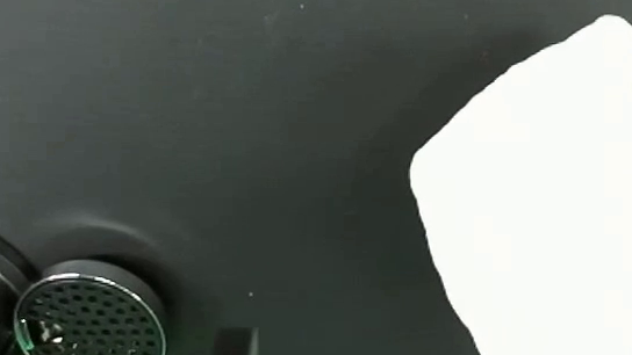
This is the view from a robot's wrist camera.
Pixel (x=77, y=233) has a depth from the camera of 50.6 cm.
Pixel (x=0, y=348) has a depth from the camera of 48.9 cm.
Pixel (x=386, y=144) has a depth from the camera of 46.4 cm.
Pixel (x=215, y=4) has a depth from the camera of 43.1 cm.
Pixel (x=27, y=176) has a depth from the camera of 48.9 cm.
